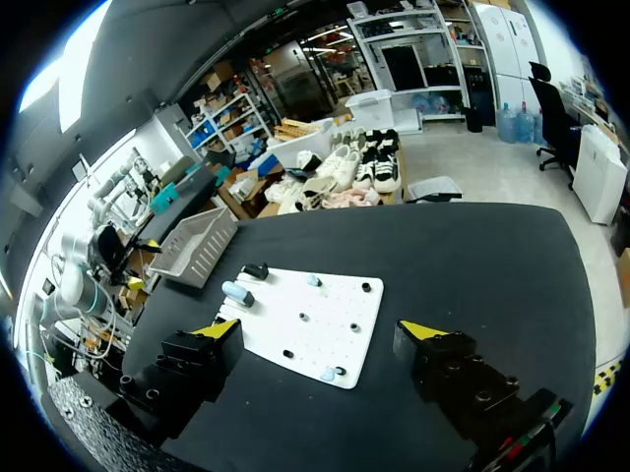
Which is closer to the camera if you compare the surface at (231, 380) and the surface at (461, 103)? The surface at (231, 380) is the nearer one.
Which is closer to the camera if you compare the surface at (267, 76) and the surface at (420, 278)? The surface at (420, 278) is the nearer one.
Which is closer to the camera if you compare the surface at (477, 177) and the surface at (315, 375)? The surface at (315, 375) is the nearer one.
What's the depth of the surface at (261, 171) in this frame? Roughly 2.06 metres from the viewpoint.
How far is it from the surface at (315, 375) over to the surface at (261, 171)? About 2.16 metres, straight-line.
